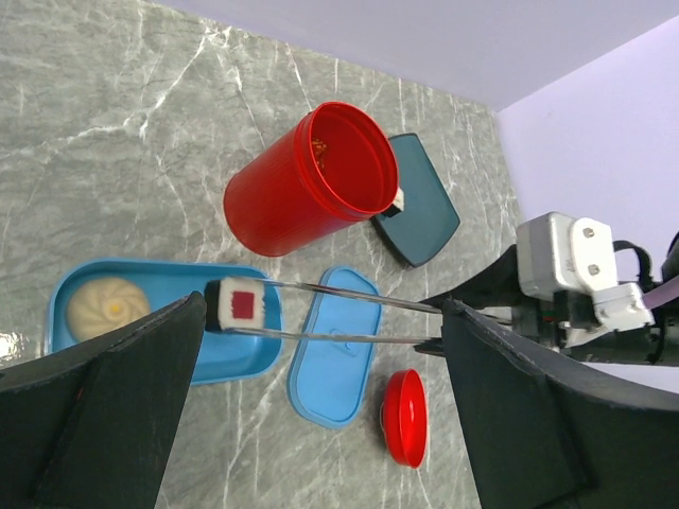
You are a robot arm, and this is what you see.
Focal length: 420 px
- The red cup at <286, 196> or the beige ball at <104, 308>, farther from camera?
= red cup
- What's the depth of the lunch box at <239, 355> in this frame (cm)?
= 40.4
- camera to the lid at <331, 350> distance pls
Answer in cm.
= 47.7
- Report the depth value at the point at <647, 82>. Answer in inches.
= 30.4
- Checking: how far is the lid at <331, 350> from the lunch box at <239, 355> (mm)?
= 115
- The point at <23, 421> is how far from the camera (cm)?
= 6.5
